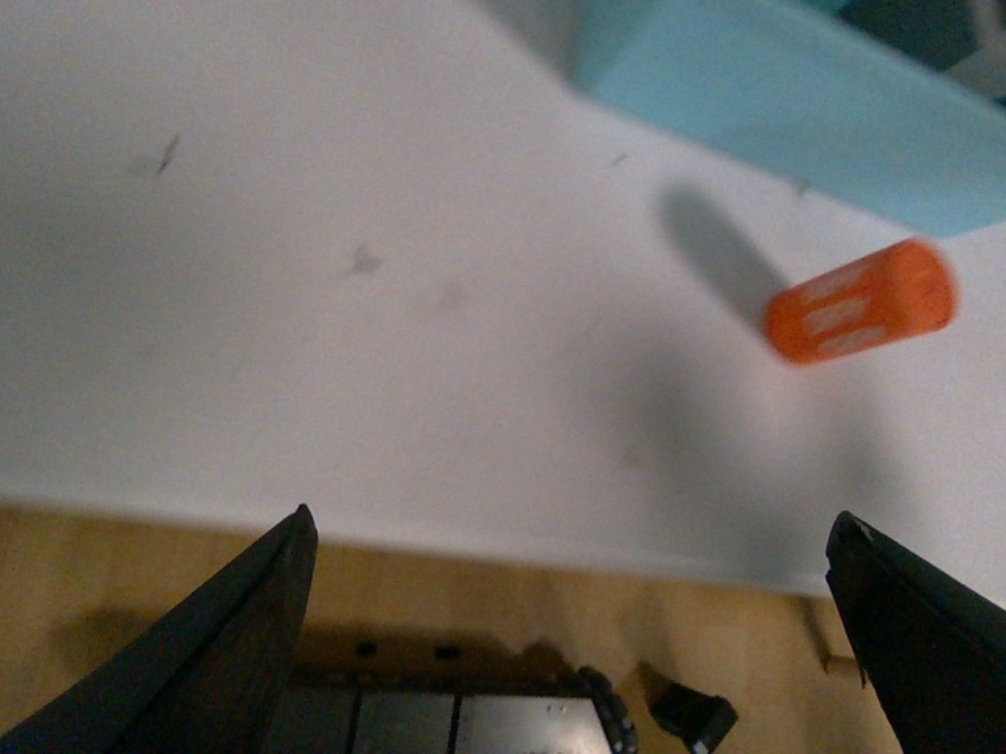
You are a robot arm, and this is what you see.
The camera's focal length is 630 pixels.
What's the actual width across the orange cylinder? Tell me briefly.
Something like 4.3 centimetres.
Report the depth value at the orange cylinder. Tell me briefly.
The camera is 28.7 centimetres from the orange cylinder.
